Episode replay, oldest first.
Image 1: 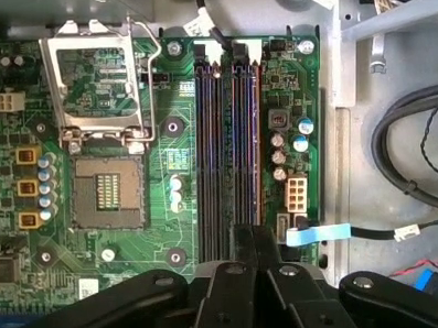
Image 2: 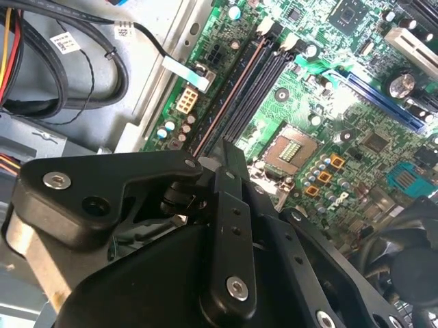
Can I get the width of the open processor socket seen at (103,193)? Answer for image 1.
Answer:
4.0 centimeters
